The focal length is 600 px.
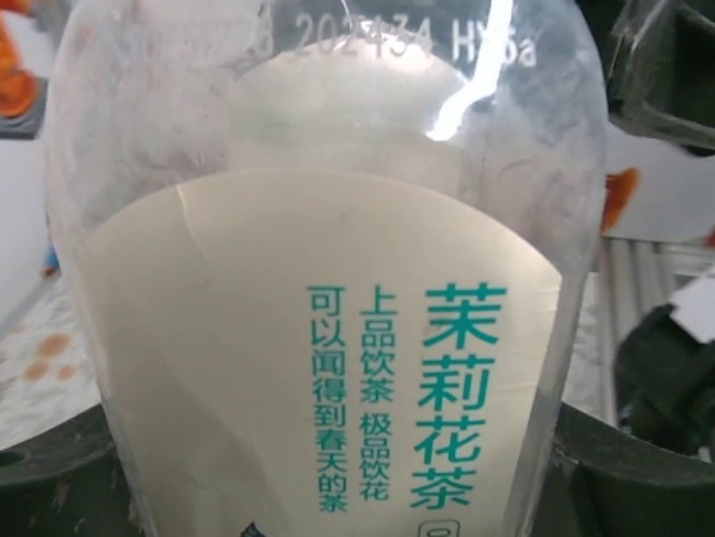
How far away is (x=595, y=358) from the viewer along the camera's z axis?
654 mm

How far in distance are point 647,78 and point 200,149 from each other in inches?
3.44

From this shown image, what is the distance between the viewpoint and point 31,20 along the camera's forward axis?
0.765 m

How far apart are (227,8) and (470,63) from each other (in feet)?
0.085

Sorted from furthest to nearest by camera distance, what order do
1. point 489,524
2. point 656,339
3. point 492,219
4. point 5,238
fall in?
1. point 5,238
2. point 656,339
3. point 489,524
4. point 492,219

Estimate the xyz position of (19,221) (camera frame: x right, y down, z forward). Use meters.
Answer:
(-0.460, -0.064, 0.788)

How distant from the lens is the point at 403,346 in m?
0.066

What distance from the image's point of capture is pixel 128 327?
6.8cm

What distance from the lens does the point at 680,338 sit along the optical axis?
1.557ft

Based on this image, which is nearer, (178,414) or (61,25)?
(178,414)

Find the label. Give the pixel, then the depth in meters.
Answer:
(340, 409), 0.070 meters

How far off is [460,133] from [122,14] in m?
0.039

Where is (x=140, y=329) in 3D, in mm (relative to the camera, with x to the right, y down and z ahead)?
(-25, 7, 67)

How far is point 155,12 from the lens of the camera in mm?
63

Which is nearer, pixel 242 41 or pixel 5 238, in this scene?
pixel 242 41

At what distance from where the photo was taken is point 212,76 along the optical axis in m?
0.061

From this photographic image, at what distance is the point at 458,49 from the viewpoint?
0.062 m

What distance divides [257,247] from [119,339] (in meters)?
0.022
